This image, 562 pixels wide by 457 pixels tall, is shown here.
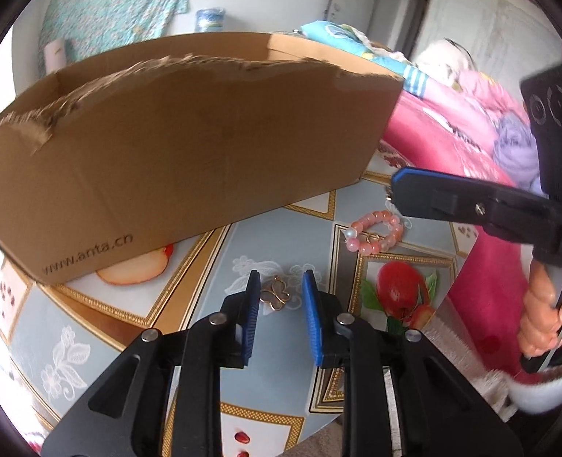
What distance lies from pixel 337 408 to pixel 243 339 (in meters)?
0.075

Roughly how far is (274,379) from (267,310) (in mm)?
40

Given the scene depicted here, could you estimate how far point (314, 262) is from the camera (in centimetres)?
14.8

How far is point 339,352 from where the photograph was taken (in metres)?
0.068

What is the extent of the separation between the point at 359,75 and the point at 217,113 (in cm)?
8.6

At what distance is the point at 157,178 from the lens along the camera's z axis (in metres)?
0.094

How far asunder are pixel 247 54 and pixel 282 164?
8.96 inches

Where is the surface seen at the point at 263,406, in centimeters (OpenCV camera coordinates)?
(-0.9, 9.1, 8.7)

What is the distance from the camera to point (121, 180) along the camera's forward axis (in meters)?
0.082

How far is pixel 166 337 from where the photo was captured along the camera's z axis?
0.073 metres

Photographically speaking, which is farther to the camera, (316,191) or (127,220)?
(316,191)

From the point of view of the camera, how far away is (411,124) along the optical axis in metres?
0.307

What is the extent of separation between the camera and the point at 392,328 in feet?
0.407

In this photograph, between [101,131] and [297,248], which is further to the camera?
[297,248]

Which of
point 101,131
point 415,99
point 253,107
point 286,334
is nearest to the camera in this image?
point 101,131

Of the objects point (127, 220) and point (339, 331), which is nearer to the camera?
point (339, 331)

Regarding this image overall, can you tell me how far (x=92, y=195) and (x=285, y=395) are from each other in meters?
0.137

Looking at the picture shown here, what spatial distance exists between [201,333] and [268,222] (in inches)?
4.09

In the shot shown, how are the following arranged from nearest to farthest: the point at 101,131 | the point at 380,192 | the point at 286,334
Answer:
the point at 101,131 < the point at 286,334 < the point at 380,192

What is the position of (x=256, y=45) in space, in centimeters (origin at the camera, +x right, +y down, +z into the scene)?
(-3.4, -25.0, 23.1)

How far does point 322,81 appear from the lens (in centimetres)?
9.7

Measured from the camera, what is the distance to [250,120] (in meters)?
0.097

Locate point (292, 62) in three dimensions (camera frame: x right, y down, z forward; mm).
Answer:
(5, -75, 81)
